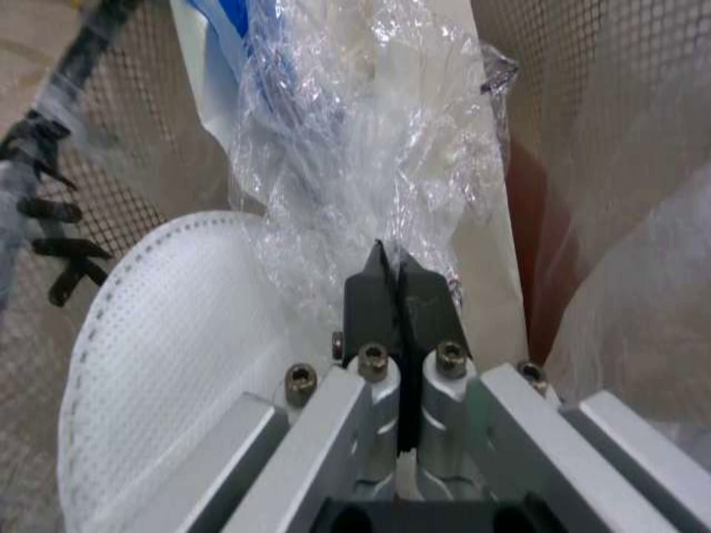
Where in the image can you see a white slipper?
(178, 349)

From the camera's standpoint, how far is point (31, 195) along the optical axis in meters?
0.13

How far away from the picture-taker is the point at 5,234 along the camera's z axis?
12.1 centimetres

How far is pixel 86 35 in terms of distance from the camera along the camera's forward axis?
0.463 feet

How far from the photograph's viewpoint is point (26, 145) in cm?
12.7

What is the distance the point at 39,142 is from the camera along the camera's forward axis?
0.13 meters

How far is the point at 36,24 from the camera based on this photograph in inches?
39.26
